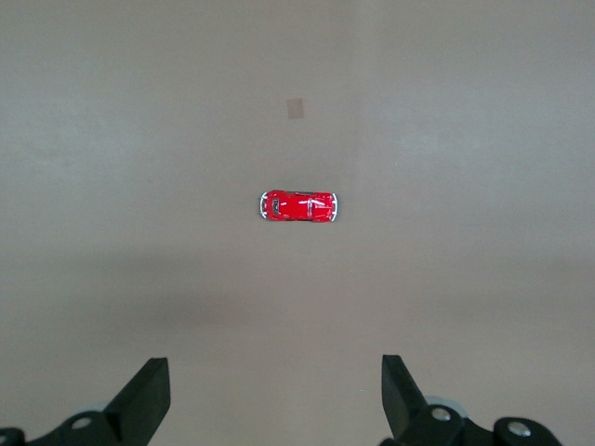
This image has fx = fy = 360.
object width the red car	4 cm
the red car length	12 cm
